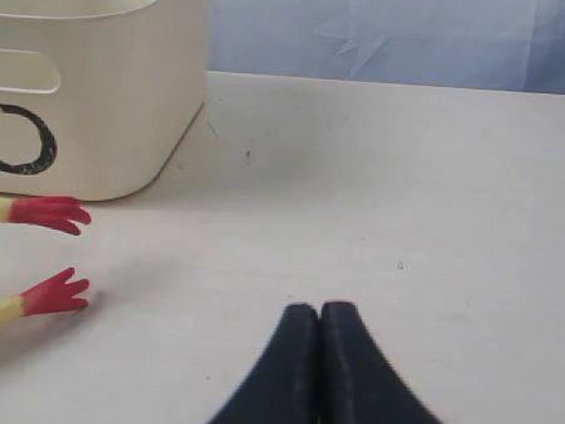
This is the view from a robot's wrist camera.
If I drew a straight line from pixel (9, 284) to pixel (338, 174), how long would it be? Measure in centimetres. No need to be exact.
I get 26 centimetres.
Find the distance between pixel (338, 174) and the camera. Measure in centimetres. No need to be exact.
About 52 centimetres from the camera.
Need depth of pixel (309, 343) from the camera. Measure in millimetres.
Somewhere near 99 millimetres.
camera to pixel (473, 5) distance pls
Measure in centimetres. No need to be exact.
73 centimetres from the camera.
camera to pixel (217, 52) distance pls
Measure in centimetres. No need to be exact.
It's roughly 81 centimetres from the lens.
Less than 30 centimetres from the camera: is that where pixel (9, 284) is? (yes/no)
no
